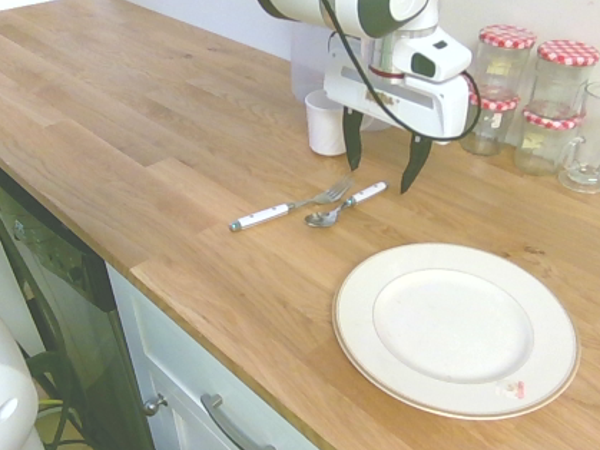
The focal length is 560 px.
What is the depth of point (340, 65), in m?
0.722
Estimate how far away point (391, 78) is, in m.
0.665
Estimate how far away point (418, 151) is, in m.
0.708
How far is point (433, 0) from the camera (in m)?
0.614
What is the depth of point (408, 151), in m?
0.718
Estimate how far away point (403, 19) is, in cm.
55.2
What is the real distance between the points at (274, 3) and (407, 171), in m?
0.270
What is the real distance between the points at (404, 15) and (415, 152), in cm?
19.7
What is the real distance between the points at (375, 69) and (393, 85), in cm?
2.9
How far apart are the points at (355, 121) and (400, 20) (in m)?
0.213
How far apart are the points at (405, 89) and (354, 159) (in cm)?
14.5
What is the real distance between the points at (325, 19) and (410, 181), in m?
0.261
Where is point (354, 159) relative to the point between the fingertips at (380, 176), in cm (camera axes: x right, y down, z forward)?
-3.6, -2.5, 0.6
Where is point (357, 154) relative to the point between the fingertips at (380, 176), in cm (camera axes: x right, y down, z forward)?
-3.2, -3.3, 0.5
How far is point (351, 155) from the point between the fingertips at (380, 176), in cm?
5.0
